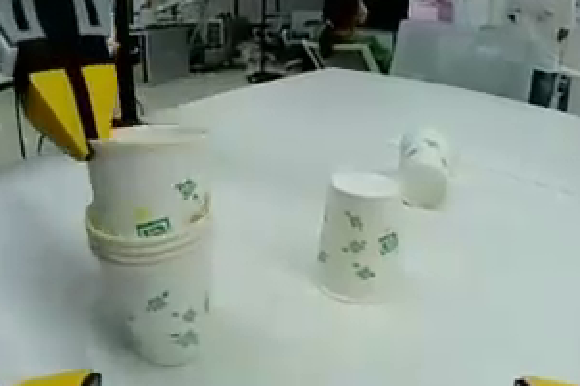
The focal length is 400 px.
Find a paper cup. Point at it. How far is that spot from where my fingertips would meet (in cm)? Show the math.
Where the fingertips would meet: pixel (336, 348), depth ~ 12.8 cm
Paper cup: pixel (360, 241), depth ~ 27.3 cm
Forward = object depth - fingertip depth = 27.3 - 12.8 = 14.5 cm
Right of the fingertips ~ 2.8 cm
Down from the fingertips ~ -1.6 cm
Total distance = sqrt(forward**2 + right**2 + down**2) = sqrt(14.5**2 + 2.8**2 + (-1.6)**2) = 14.9 cm
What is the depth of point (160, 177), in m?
0.178
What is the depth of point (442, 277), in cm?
31.7
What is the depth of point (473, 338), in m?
0.251
